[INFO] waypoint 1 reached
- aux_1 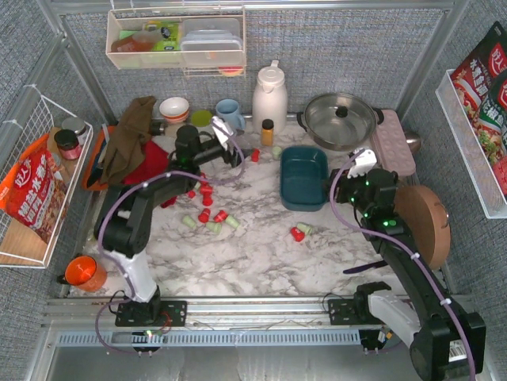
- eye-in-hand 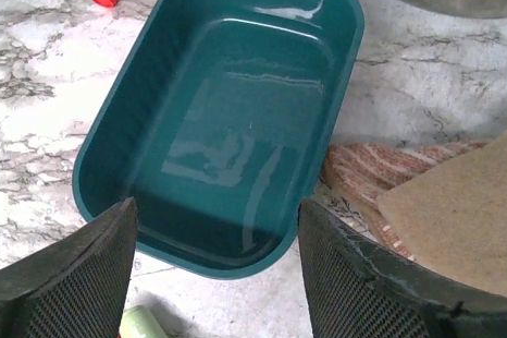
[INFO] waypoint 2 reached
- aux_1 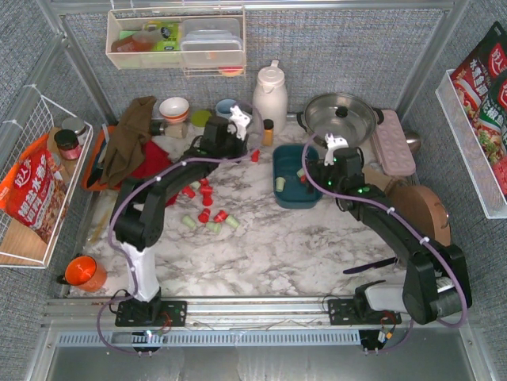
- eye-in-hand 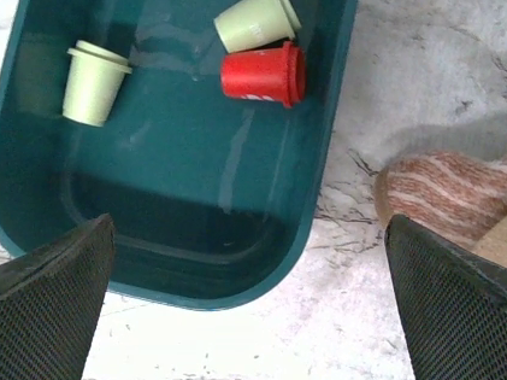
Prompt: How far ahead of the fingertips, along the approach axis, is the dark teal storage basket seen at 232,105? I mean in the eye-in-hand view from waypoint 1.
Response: Approximately 0.20 m.

